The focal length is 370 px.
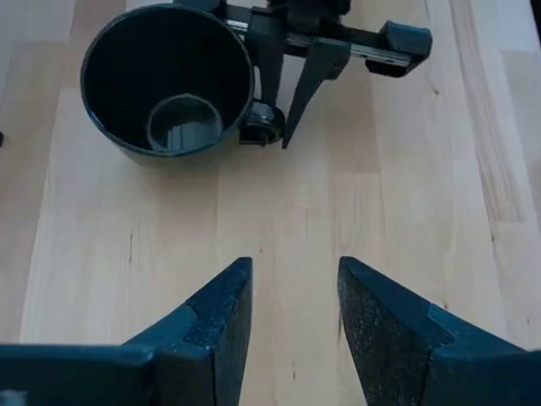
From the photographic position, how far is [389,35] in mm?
250

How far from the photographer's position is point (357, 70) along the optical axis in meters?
0.351

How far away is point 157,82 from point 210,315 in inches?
10.07

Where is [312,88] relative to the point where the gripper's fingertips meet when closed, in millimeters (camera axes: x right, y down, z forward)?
(23, -102, 152)

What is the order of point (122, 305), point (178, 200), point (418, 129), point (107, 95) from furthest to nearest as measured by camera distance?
point (418, 129) > point (178, 200) > point (122, 305) > point (107, 95)

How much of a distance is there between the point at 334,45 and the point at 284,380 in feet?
0.782

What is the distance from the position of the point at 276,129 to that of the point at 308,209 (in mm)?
74

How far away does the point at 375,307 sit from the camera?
0.256 feet

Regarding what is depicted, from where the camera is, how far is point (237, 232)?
292 mm

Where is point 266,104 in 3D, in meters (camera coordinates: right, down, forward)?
(-0.003, -0.072, 0.266)

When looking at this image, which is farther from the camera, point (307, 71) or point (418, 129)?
point (418, 129)

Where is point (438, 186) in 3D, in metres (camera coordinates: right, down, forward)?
(0.148, -0.014, 0.324)

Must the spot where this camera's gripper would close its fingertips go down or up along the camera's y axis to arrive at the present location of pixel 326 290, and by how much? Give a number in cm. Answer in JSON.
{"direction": "down", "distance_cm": 4.8}

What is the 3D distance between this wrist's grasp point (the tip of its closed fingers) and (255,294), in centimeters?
17.8

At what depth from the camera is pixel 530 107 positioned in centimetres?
36.1

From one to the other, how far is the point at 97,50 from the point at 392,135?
24.8 centimetres

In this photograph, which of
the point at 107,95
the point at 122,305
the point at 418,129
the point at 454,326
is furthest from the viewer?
the point at 418,129

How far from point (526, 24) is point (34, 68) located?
49.3cm

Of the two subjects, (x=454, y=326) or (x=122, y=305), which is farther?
(x=122, y=305)

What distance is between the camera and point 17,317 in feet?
0.838

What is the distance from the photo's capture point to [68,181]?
0.947ft

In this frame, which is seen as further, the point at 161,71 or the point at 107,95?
the point at 161,71

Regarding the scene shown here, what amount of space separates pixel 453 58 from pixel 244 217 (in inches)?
10.54

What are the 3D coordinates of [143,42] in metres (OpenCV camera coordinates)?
(-0.088, -0.112, 0.251)

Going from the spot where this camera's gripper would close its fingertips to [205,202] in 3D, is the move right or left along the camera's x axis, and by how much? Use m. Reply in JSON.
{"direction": "left", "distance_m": 0.060}

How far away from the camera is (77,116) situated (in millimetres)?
306

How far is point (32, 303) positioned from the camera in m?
0.259
